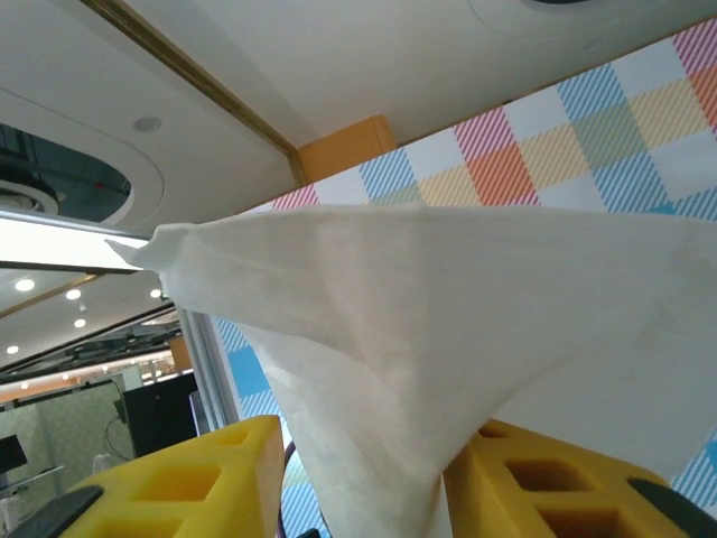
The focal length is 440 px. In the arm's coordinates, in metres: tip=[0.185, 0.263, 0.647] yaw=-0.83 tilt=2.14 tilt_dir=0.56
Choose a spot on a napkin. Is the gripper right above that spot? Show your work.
Napkin: at (426, 325)
Going straight down, the gripper lands at: (361, 440)
Offset right in the image ≈ 0.018 m
Offset up in the image ≈ -0.015 m (as if seen from straight overhead; perspective puts the point's pixel above the landing spot)
Image right, in the arm's axes = (cos(yaw), sin(yaw)) = (cos(-0.83), sin(-0.83)) = (0.675, -0.738)
Image up, in the arm's axes = (-sin(yaw), cos(yaw)) = (0.738, 0.675)
Move = offset right · image right + offset up · image up = 0.018 · (0.675, -0.738) + (-0.015) · (0.738, 0.675) = (0.001, -0.023) m
Goal = tip + move = (0.185, 0.263) + (0.001, -0.023) = (0.186, 0.240) m
Distance to move = √(0.001² + (-0.023)²) = 0.023 m
Lined up (within 0.02 m)? 0.023 ≥ 0.02, so no
